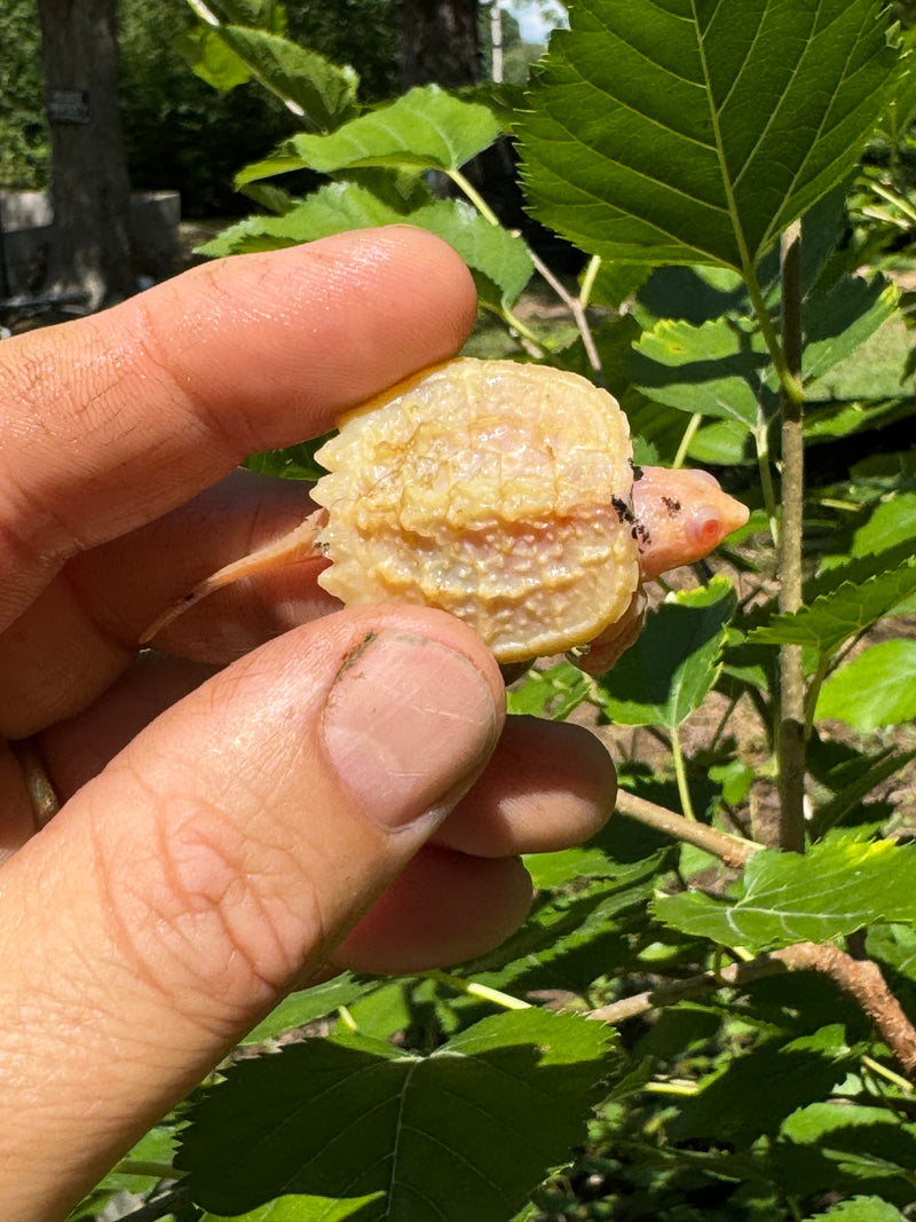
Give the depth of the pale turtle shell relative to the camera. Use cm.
16.6 cm
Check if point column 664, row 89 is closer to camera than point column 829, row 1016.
yes
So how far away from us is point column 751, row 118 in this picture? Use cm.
16.2 cm
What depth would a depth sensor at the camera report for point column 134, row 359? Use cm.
17.6 cm
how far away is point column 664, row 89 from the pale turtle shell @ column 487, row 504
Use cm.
3.8 cm
